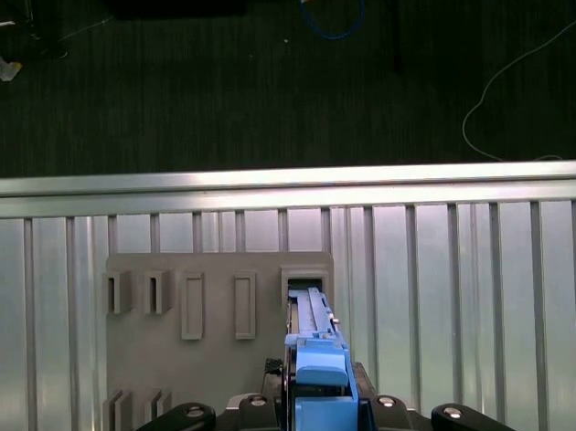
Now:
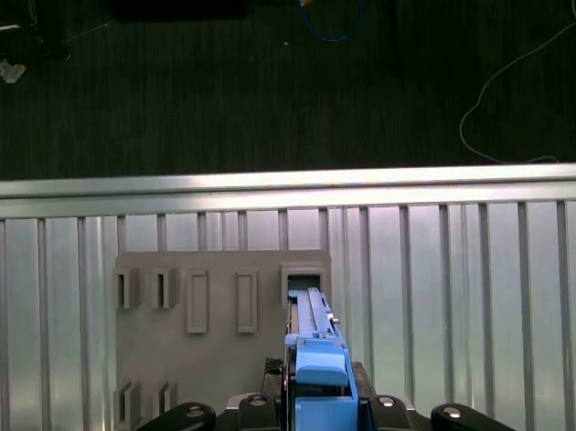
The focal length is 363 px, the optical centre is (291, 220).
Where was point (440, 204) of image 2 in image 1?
[448, 204]
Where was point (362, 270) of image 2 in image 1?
[366, 273]
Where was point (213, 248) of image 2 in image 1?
[209, 250]
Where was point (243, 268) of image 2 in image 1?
[241, 270]
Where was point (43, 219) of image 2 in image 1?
[30, 219]
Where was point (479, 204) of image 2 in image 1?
[490, 203]
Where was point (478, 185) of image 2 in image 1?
[488, 184]
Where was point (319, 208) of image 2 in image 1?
[321, 208]
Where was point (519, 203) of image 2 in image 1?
[532, 202]
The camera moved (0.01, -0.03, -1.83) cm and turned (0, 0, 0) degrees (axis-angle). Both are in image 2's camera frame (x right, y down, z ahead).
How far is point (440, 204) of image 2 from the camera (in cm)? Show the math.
In image 1: (448, 204)
Lens distortion: small
Without the rotation = (448, 204) rotated by (0, 0, 0) degrees = (448, 204)
Shift in x = 448 - 440 = 8 px, too small to triangulate
Depth by eye ~ 36.0 cm
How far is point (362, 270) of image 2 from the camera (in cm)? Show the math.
In image 1: (366, 273)
Lens distortion: small
Without the rotation = (366, 273) rotated by (0, 0, 0) degrees = (366, 273)
Shift in x = 366 - 362 = 4 px, too small to triangulate
Depth by eye ~ 35.6 cm
